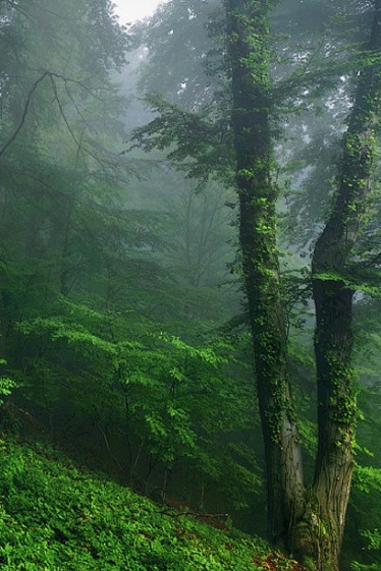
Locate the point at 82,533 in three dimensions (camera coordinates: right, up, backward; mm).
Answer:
(-1103, -2499, -4229)

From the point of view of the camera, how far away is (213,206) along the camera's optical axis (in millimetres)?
14050

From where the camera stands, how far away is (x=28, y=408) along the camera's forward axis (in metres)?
9.28

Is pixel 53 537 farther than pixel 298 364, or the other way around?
pixel 298 364

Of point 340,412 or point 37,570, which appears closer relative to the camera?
point 37,570

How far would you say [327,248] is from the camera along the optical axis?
608 cm

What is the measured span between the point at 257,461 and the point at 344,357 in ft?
13.3

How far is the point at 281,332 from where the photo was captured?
6018 mm

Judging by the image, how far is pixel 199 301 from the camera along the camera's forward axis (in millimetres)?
10433

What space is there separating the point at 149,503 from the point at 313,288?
3870 mm

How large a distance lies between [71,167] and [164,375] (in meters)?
8.95

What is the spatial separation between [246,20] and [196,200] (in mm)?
8190

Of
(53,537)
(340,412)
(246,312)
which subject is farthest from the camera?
(246,312)

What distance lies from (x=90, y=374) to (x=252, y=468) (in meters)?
4.00

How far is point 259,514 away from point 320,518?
439cm

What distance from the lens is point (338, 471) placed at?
5.44 metres

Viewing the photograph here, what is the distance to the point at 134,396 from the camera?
616 cm

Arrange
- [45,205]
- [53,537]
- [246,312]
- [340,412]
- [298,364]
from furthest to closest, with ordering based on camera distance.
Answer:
[45,205] > [298,364] > [246,312] > [340,412] > [53,537]

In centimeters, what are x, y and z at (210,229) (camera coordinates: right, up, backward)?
(70, 201, -1389)

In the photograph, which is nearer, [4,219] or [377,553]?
[377,553]

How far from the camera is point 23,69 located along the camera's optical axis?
1171 centimetres

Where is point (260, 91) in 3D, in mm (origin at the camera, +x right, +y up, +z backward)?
(1158, 3239, -6365)

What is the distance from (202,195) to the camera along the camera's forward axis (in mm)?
14198
